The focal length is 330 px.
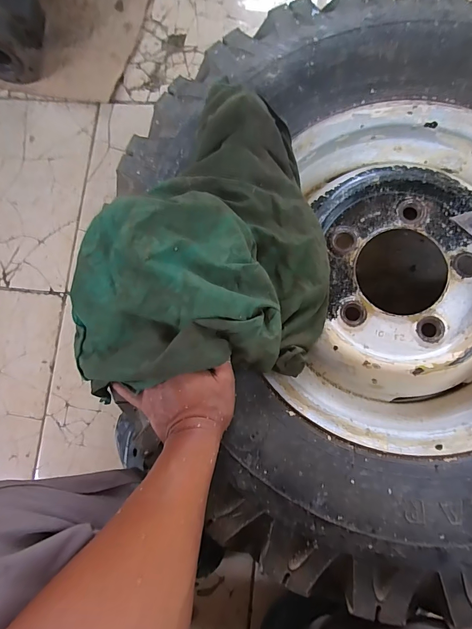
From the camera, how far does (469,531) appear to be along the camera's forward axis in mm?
324

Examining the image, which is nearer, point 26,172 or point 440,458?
point 440,458

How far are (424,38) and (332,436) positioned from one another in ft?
1.63

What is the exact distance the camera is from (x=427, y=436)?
1.240ft

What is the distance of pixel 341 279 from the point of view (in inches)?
17.15

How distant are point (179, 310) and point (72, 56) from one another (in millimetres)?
727

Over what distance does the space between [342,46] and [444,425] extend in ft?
1.59

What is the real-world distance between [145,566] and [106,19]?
0.96 metres

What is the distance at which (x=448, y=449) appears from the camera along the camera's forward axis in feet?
1.21

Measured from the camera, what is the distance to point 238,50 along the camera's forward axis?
1.478ft

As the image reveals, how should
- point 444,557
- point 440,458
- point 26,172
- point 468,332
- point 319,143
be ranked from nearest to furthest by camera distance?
point 444,557 → point 440,458 → point 468,332 → point 319,143 → point 26,172

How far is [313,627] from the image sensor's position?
431 millimetres

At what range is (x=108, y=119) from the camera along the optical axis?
0.70 metres

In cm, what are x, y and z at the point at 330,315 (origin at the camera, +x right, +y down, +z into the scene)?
(12.5, 0.2, 43.1)

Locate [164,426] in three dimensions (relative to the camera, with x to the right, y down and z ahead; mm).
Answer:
(-73, 116, 343)

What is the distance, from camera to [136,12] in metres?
0.73

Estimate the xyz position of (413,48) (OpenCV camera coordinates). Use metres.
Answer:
(0.220, -0.328, 0.414)

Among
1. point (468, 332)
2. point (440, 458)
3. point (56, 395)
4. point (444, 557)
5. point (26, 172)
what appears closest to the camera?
point (444, 557)

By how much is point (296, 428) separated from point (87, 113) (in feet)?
2.40

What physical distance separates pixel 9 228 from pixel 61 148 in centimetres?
19.2

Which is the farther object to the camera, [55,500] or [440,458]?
[440,458]

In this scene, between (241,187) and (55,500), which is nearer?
(55,500)

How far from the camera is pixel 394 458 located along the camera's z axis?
367mm
